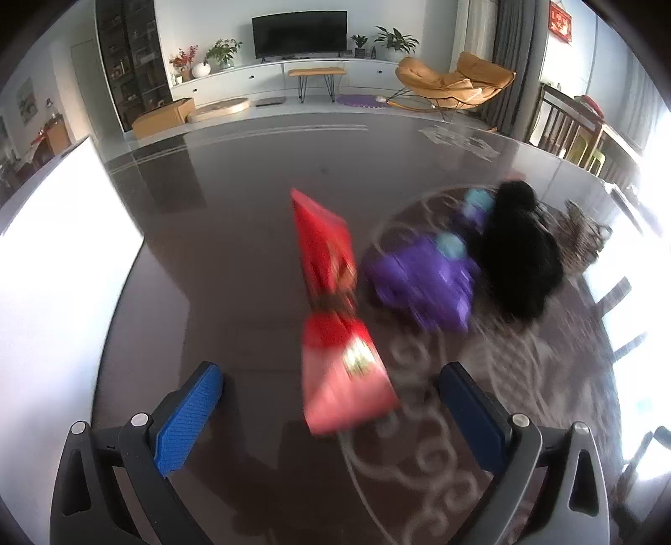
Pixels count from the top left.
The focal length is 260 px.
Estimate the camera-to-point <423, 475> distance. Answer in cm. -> 8
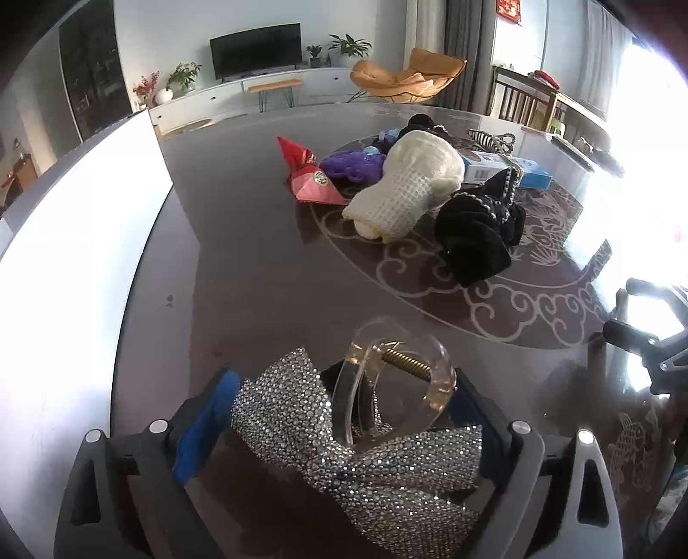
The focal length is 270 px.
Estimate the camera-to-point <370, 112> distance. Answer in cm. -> 36
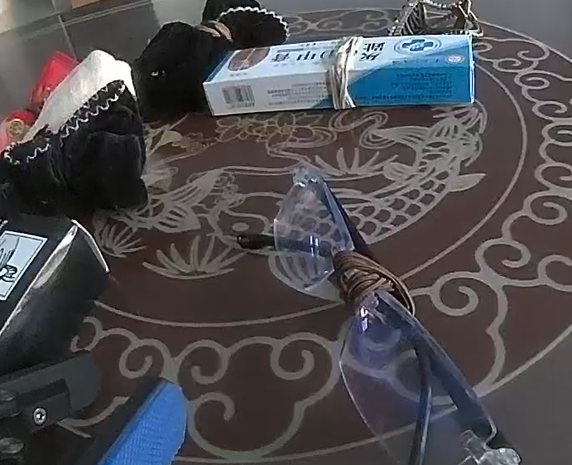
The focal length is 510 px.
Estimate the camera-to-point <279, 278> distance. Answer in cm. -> 19
